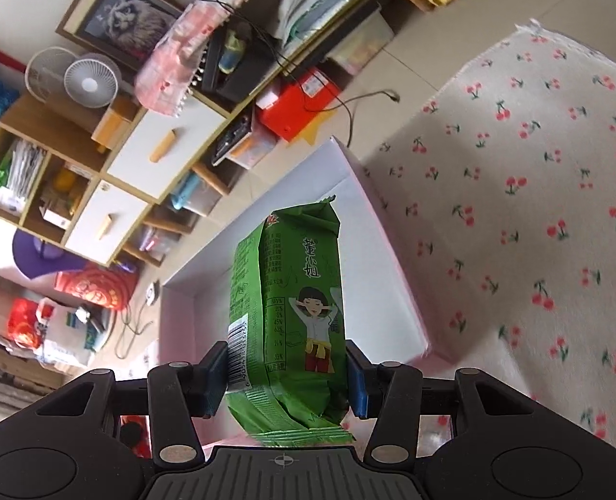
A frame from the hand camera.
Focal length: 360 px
Which one is closer up, the spot at column 52, row 170 or the spot at column 197, row 331?
The spot at column 197, row 331
The spot at column 25, row 261 further away than the spot at column 447, row 95?
Yes
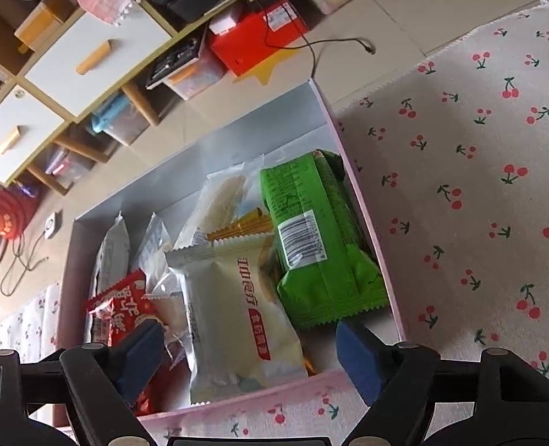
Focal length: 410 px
Which one is closer up, the spot at column 222, row 66 or the spot at column 193, row 25?
The spot at column 193, row 25
The spot at column 505, row 266 further away than the spot at column 132, row 122?
No
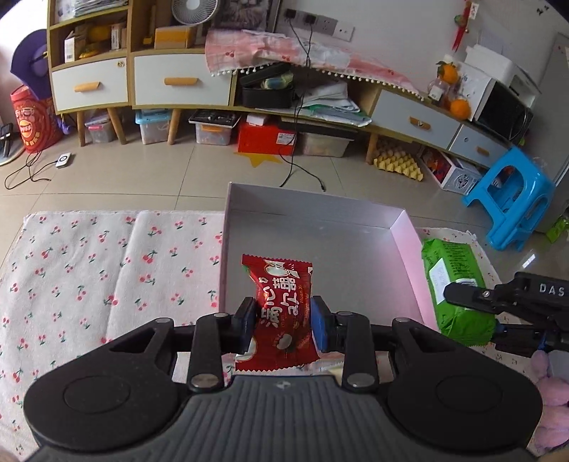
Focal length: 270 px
Which one is closer up, the spot at column 182, row 345 or the spot at column 422, row 135?
The spot at column 182, row 345
The spot at column 454, row 158 further away than the spot at column 192, row 168?
Yes
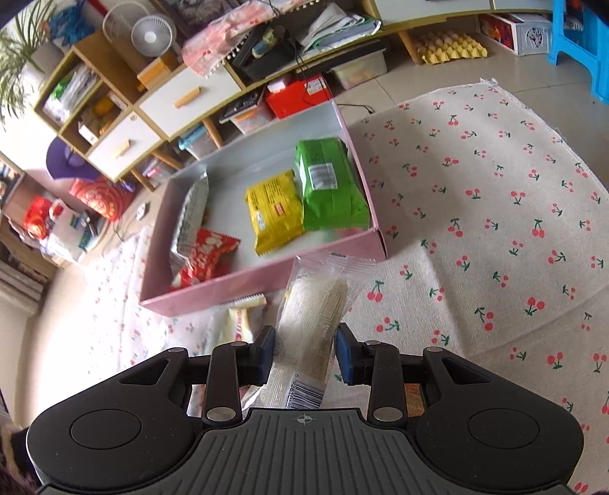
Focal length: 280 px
Which one is closer up, the spot at column 91, row 135 or the spot at column 280, row 193?
The spot at column 280, row 193
The spot at column 103, row 356 further away than the spot at column 406, row 436?
Yes
